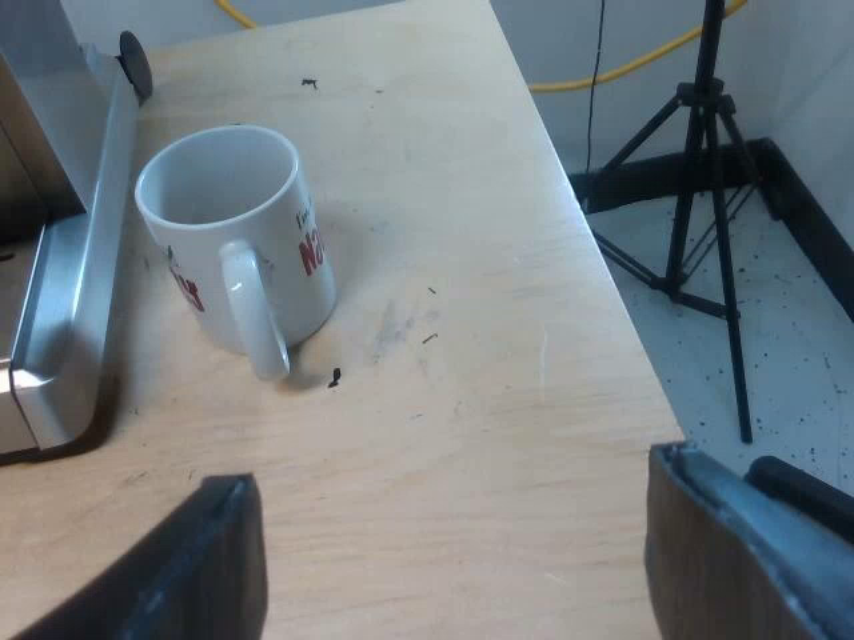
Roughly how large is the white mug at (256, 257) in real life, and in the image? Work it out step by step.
Real span: about 12.2 cm
Endpoints: (195, 134), (299, 343)
Apparent span = sqrt((299 - 195)^2 + (343 - 134)^2) = 233 px
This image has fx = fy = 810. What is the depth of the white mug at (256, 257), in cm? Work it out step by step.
Distance from the camera = focal length * real span / apparent span = 810 * 12.2 / 233 = 42.4 cm
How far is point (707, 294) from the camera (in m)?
1.402
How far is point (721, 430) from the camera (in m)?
1.241
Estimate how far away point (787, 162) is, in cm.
146.7
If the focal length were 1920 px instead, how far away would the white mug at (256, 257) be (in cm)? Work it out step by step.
Distance from the camera = focal length * real span / apparent span = 1920 * 12.2 / 233 = 100.5 cm
